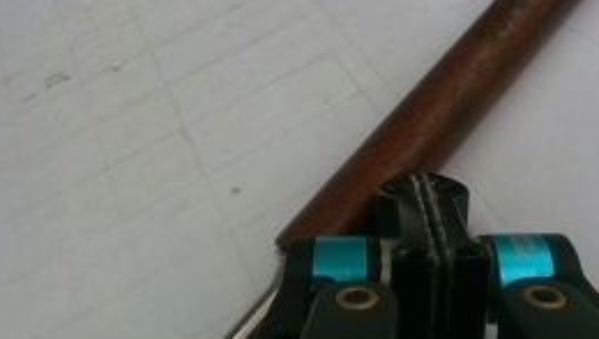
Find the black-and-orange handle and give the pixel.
I don't see the black-and-orange handle anywhere in the frame.

